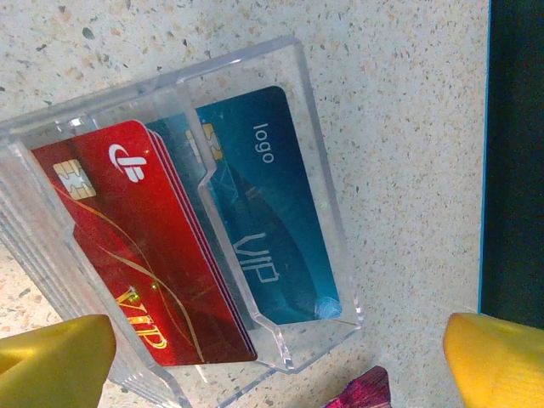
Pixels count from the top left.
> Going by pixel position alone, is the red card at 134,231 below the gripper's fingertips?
No.
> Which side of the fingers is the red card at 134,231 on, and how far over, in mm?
For the red card at 134,231: 40 mm to the left.
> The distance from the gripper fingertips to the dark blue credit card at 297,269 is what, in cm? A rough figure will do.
Looks like 3 cm.
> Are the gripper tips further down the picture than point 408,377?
No.
